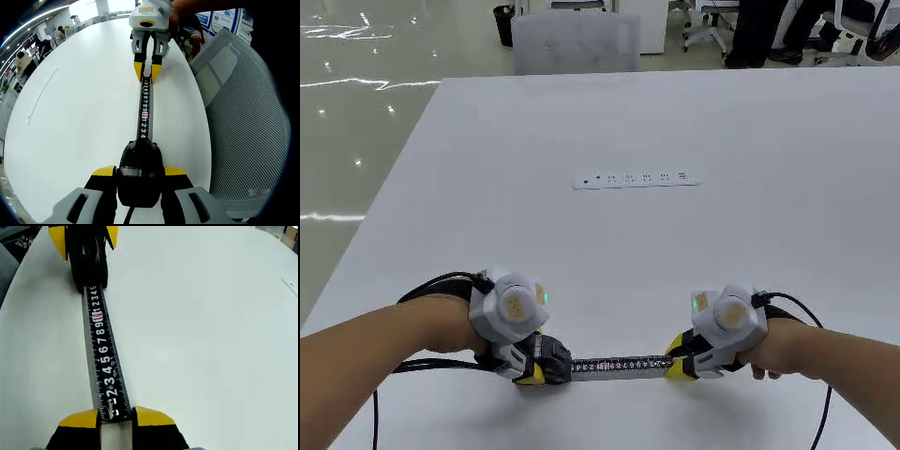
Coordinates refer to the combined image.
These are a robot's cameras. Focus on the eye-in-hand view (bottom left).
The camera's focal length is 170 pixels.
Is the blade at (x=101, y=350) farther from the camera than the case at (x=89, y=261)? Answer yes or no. no
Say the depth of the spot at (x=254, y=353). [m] 0.176 meters
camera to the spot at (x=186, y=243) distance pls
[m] 0.325 meters
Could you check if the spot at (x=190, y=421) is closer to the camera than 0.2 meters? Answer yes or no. yes
